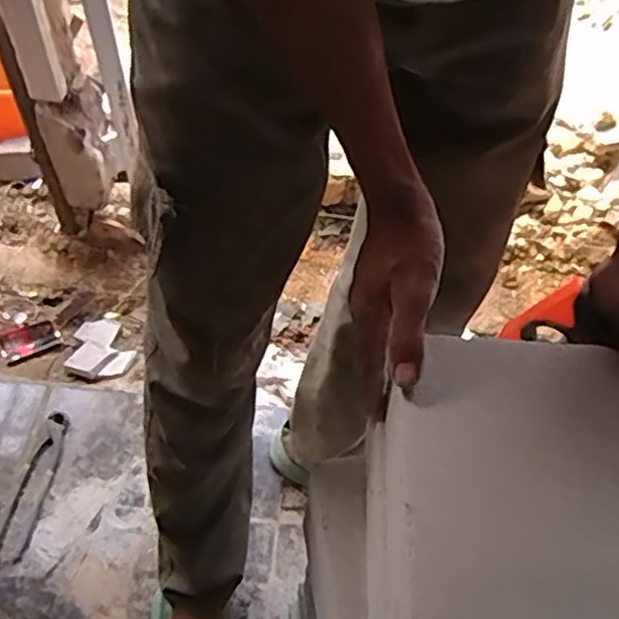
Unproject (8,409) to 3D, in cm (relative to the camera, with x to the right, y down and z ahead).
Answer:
(-48.6, 16.3, 107.1)

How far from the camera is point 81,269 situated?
145.9 centimetres

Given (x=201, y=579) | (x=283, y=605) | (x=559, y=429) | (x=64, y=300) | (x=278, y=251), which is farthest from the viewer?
(x=64, y=300)

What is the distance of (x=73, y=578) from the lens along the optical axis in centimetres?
90.7

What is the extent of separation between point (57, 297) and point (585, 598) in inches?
48.98

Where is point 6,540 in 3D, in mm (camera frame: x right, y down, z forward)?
(-431, 329, 931)

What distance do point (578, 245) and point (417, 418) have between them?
4.039 feet

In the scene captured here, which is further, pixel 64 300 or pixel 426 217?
pixel 64 300

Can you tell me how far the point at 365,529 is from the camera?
523 mm

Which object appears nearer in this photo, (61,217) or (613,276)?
(613,276)

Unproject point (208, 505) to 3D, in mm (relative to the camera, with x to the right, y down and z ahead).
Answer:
(-111, 216, 717)

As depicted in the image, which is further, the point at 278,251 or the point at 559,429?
the point at 278,251

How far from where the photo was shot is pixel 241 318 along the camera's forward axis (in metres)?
0.543

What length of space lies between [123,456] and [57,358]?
333 mm

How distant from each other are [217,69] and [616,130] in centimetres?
137.9

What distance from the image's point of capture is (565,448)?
423 mm

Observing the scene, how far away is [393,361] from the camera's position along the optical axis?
0.430 metres

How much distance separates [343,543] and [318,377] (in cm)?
35.2

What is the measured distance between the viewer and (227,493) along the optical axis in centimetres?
71.9

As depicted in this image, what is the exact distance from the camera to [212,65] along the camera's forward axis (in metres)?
0.438

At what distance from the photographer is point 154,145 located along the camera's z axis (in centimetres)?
48.6

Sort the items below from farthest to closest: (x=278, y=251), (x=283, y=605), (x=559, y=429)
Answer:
(x=283, y=605), (x=278, y=251), (x=559, y=429)

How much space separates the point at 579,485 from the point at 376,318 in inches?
6.63
